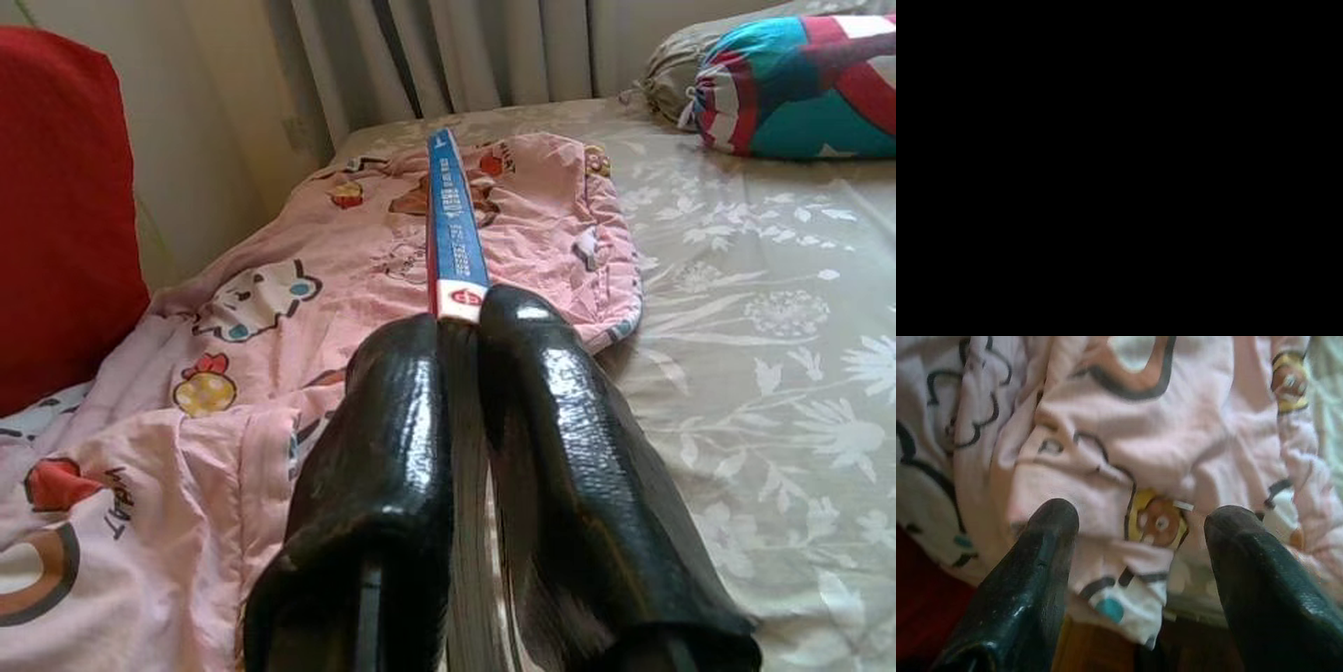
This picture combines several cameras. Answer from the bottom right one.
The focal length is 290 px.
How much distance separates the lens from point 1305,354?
291 millimetres

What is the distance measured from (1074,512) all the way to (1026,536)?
0.099 feet

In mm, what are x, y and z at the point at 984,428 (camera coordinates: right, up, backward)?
(-110, 59, -224)

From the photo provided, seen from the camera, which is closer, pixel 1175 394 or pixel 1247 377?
pixel 1175 394

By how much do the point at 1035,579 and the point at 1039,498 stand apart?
0.114m

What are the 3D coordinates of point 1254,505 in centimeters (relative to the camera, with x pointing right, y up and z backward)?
(11.8, -0.3, -24.7)

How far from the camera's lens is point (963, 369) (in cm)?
22.3

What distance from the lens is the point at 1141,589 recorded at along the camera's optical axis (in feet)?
0.792

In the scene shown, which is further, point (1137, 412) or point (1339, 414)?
point (1339, 414)

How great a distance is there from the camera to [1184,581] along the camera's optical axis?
270 millimetres

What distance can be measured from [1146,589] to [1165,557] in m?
0.032

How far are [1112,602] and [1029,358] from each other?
21.5 cm

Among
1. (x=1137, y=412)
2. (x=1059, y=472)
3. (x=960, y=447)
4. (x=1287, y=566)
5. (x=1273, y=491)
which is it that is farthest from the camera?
(x=1273, y=491)

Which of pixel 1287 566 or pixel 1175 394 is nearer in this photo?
pixel 1287 566

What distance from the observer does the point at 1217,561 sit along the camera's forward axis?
94 mm

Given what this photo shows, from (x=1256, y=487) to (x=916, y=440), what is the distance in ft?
0.953

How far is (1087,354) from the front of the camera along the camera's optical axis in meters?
0.193

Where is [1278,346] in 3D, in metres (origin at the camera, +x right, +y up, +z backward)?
(0.160, 0.159, -0.284)

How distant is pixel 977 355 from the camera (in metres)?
0.220

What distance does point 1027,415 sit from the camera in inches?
8.24

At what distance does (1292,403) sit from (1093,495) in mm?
235

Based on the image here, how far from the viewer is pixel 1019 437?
0.208m

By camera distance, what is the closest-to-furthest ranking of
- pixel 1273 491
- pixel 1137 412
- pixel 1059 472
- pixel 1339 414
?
1. pixel 1059 472
2. pixel 1137 412
3. pixel 1273 491
4. pixel 1339 414
